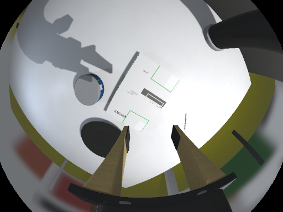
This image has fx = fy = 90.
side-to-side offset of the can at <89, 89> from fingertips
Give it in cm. Left by 14.3 cm.
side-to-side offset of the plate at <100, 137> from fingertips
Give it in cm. Left by 16.0 cm.
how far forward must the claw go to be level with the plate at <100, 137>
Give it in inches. 6.4 in.
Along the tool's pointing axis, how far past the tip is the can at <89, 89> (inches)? 5.0 in.
